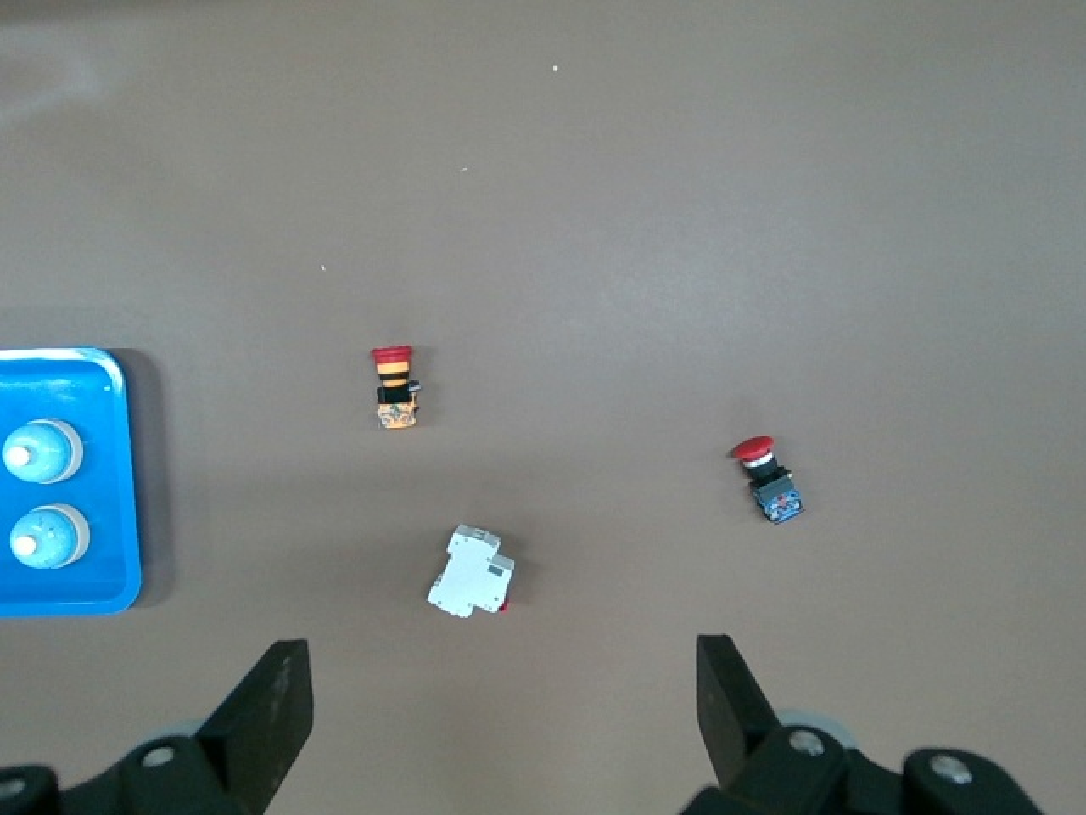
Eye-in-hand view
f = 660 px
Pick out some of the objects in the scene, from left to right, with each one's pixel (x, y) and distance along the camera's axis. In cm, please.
- light blue bottle: [41, 450]; 62.7 cm
- light blue bottle: [50, 535]; 63.3 cm
- blue tray: [85, 389]; 65.5 cm
- toy figure: [397, 406]; 62.1 cm

